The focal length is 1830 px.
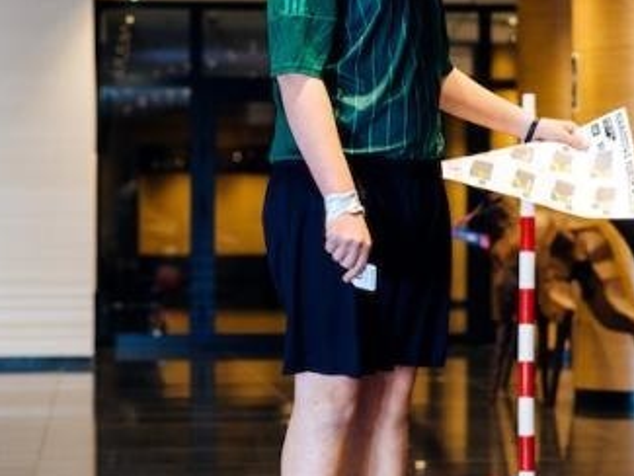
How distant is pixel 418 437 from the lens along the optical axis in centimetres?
812

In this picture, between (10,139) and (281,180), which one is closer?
(281,180)

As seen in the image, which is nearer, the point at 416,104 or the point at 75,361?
the point at 416,104

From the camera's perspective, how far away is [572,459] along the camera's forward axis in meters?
7.26

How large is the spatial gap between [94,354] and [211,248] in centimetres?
180

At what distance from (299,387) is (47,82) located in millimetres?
11008

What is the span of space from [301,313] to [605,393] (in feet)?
22.3

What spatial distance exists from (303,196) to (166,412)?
21.6 ft

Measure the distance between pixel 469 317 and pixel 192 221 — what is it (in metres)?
2.61

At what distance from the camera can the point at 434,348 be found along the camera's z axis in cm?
349

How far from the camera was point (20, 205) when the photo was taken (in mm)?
14115

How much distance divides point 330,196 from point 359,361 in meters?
0.33

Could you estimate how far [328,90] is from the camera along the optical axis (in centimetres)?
335

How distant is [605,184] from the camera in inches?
136

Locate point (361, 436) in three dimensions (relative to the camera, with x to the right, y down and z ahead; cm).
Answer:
(9, 38, 356)

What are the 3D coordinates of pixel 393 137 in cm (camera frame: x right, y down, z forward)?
(14, -19, 338)

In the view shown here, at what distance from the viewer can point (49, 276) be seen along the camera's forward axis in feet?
46.3

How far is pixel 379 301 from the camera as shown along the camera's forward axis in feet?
11.1

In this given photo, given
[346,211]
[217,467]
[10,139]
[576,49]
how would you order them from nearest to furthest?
1. [346,211]
2. [217,467]
3. [576,49]
4. [10,139]

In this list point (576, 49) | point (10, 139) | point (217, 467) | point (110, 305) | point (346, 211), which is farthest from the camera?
point (110, 305)

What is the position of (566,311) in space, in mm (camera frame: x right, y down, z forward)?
(1290, 378, 9406)

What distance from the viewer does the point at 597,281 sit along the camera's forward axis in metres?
8.96

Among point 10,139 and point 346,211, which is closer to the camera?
point 346,211
